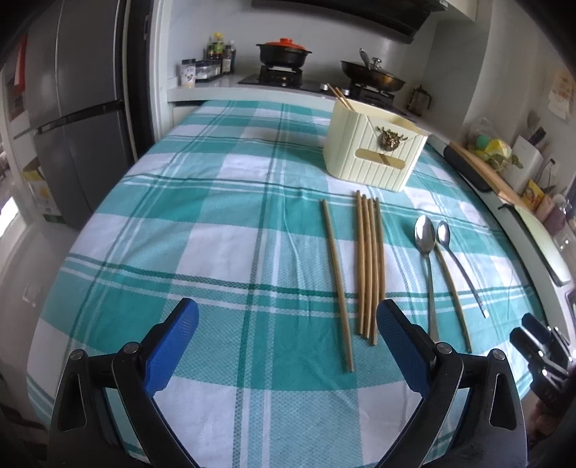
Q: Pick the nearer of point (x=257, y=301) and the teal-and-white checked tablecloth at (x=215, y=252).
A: Pretty sure it's point (x=257, y=301).
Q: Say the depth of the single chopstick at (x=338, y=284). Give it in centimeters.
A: It's roughly 22.3 cm from the lens.
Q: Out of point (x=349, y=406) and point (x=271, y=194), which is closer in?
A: The closer one is point (x=349, y=406).
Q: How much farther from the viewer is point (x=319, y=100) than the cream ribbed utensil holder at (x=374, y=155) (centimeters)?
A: That's about 31.5 cm.
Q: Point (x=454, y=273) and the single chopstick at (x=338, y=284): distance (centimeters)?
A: Looks like 20.3 cm.
